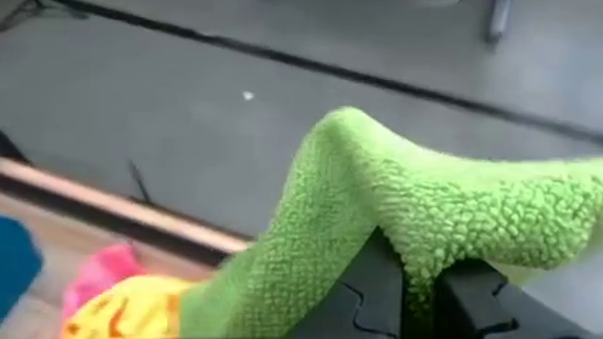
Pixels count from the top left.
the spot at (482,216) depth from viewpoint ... 0.08m
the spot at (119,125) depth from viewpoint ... 1.95m
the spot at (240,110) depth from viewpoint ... 1.96m
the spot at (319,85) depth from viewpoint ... 2.04m
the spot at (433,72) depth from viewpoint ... 2.06m
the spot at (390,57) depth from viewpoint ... 2.13m
